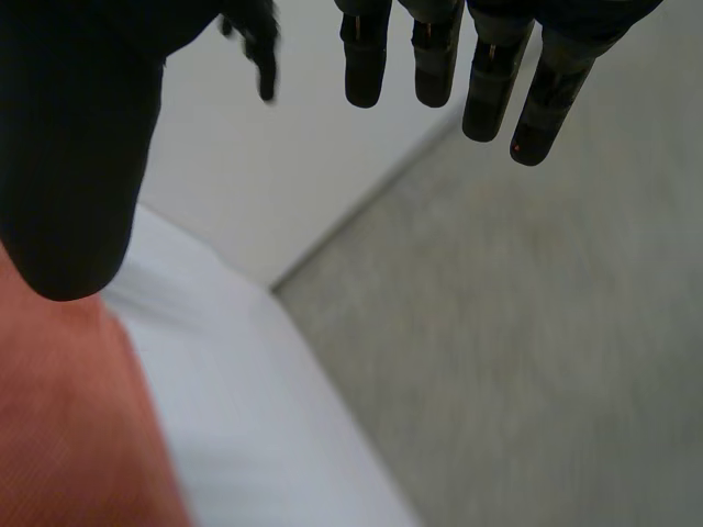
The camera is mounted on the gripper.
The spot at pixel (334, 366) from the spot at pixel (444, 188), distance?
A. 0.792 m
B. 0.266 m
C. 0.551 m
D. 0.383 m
D
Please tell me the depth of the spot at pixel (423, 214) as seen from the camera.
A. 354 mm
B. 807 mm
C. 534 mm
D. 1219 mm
B
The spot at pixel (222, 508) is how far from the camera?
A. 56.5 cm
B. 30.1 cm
B
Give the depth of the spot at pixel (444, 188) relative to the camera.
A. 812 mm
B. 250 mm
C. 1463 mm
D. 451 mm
A
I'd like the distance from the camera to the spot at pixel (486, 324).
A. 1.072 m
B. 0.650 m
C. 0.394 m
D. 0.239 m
B
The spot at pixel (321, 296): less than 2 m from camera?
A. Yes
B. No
A
